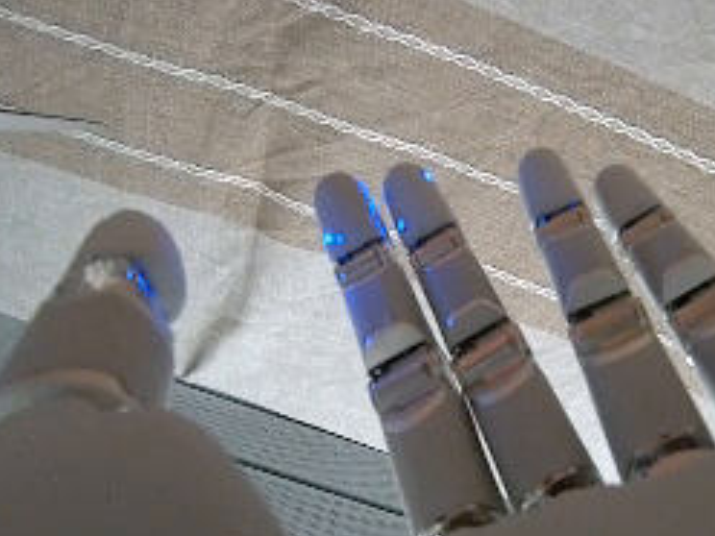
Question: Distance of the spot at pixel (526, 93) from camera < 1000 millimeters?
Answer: Yes.

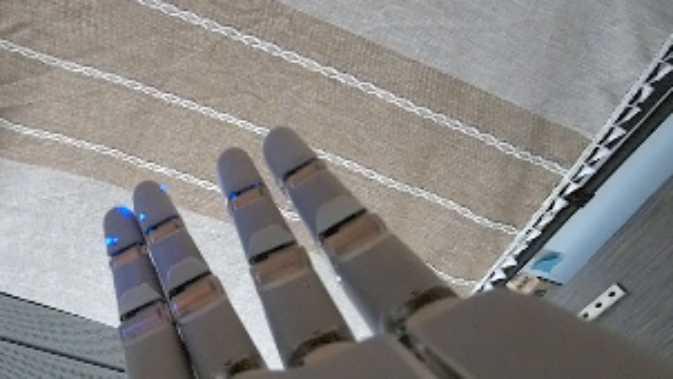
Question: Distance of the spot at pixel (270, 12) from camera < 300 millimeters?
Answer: No.

